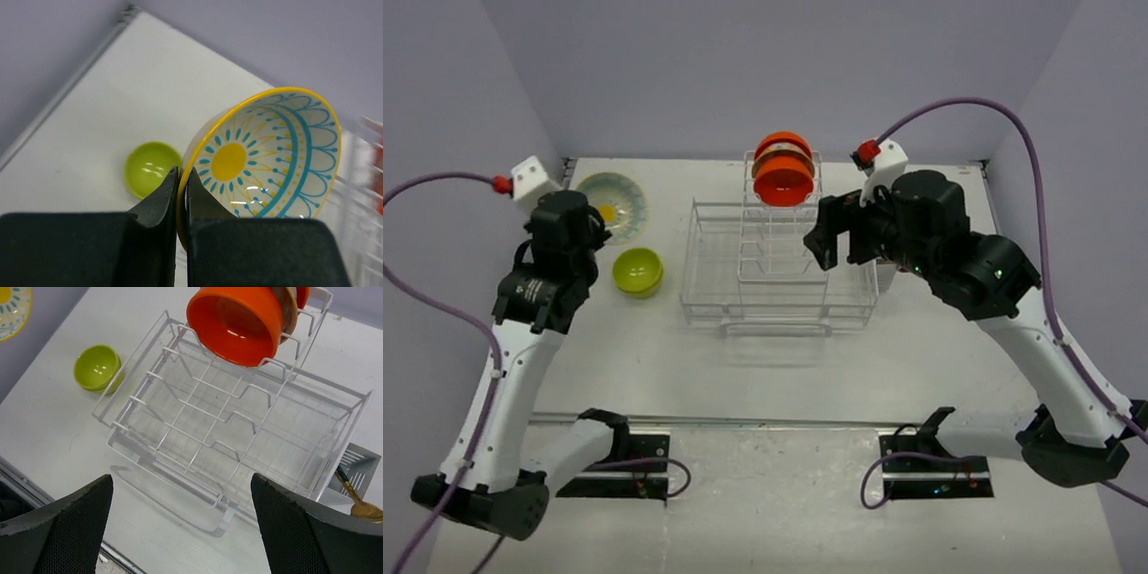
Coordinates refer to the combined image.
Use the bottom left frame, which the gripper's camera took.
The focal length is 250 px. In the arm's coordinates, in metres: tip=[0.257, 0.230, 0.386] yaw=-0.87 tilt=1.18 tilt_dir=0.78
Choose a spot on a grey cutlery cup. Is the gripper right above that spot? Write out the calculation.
Grey cutlery cup: pixel (357, 459)
Spot straight below the gripper: (219, 506)
Offset right in the picture ≈ 0.231 m
Offset up in the picture ≈ 0.068 m
Picture right, in the arm's axes = (cos(yaw), sin(yaw)) = (cos(-0.87), sin(-0.87)) = (0.645, -0.764)
Picture up, in the arm's axes = (-sin(yaw), cos(yaw)) = (0.764, 0.645)
Move = offset right × picture right + offset up × picture up = 0.231 × (0.645, -0.764) + 0.068 × (0.764, 0.645) = (0.201, -0.133) m
New position = tip + move = (0.257, 0.230) + (0.201, -0.133) = (0.458, 0.097) m
Distance to move = √(0.201² + (-0.133)²) = 0.241 m
Lined up (within 0.02 m)? 0.241 ≥ 0.02, so no
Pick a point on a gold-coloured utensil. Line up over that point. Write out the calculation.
Gold-coloured utensil: pixel (360, 509)
Spot straight below the gripper: (219, 506)
Offset right in the picture ≈ 0.190 m
Offset up in the picture ≈ -0.014 m
Picture right, in the arm's axes = (cos(yaw), sin(yaw)) = (cos(-0.87), sin(-0.87)) = (0.645, -0.764)
Picture up, in the arm's axes = (-sin(yaw), cos(yaw)) = (0.764, 0.645)
Move = offset right × picture right + offset up × picture up = 0.190 × (0.645, -0.764) + (-0.014) × (0.764, 0.645) = (0.112, -0.154) m
New position = tip + move = (0.257, 0.230) + (0.112, -0.154) = (0.369, 0.076) m
Distance to move = √(0.112² + (-0.154)²) = 0.190 m
Lined up before the move (within 0.02 m)? 0.190 ≥ 0.02, so no
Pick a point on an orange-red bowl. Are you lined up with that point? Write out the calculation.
Orange-red bowl: pixel (236, 322)
Spot straight below the gripper: (219, 506)
Offset right in the picture ≈ 0.045 m
Offset up in the picture ≈ 0.194 m
Picture right, in the arm's axes = (cos(yaw), sin(yaw)) = (cos(-0.87), sin(-0.87)) = (0.645, -0.764)
Picture up, in the arm's axes = (-sin(yaw), cos(yaw)) = (0.764, 0.645)
Move = offset right × picture right + offset up × picture up = 0.045 × (0.645, -0.764) + 0.194 × (0.764, 0.645) = (0.177, 0.091) m
New position = tip + move = (0.257, 0.230) + (0.177, 0.091) = (0.434, 0.321) m
Distance to move = √(0.177² + 0.091²) = 0.199 m
Lined up (within 0.02 m)? 0.199 ≥ 0.02, so no
